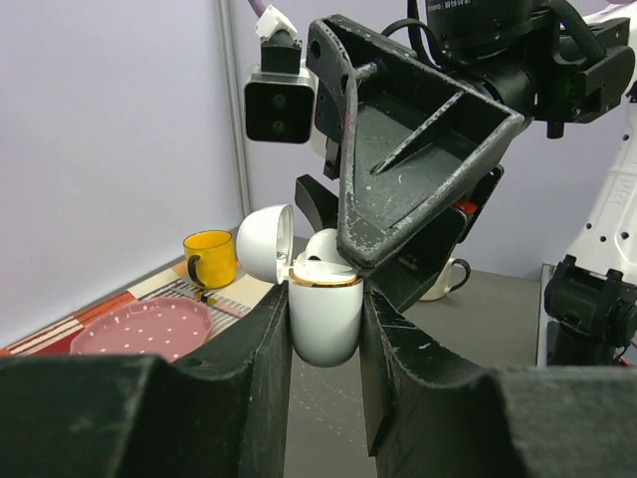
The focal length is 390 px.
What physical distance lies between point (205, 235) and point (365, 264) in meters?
0.676

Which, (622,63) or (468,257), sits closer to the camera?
(622,63)

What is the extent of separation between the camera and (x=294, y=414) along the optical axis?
1.479 feet

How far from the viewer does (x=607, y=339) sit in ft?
1.366

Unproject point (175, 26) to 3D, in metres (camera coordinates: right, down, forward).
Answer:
(-0.304, -0.437, 0.789)

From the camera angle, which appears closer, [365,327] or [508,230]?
[365,327]

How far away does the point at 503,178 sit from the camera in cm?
74.1

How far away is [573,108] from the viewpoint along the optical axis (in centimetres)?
23.1

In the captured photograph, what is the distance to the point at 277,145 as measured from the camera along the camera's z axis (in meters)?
0.955

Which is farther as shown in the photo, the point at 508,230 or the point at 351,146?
the point at 508,230

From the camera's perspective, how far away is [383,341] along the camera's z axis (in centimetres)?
8.9

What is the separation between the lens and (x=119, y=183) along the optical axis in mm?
741

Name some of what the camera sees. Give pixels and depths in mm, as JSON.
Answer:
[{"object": "white charging case", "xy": [324, 319], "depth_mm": 106}]

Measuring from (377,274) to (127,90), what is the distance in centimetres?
72.5

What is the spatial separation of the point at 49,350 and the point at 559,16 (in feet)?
2.288

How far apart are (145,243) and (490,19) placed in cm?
77.6

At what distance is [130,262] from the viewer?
0.787 m

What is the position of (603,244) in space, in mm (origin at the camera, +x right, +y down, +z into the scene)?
(302, 5, 415)
